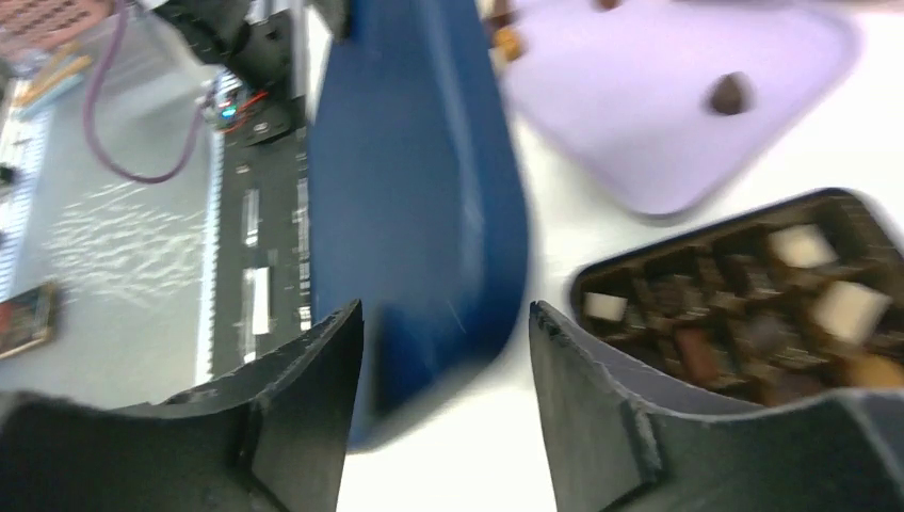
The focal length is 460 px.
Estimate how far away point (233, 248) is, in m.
0.495
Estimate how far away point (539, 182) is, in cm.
40.3
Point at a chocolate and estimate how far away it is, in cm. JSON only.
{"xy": [729, 101], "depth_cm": 35.5}
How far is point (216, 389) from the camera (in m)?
0.078
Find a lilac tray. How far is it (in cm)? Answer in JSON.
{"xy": [607, 84], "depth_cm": 41.1}
